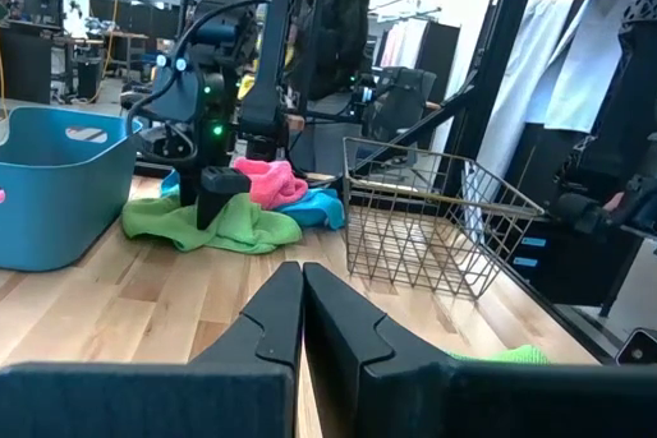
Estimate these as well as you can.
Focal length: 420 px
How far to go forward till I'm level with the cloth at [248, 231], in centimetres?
39.2 cm
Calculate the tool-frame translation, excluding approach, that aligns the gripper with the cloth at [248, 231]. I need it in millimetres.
left by 35 mm / down by 149 mm
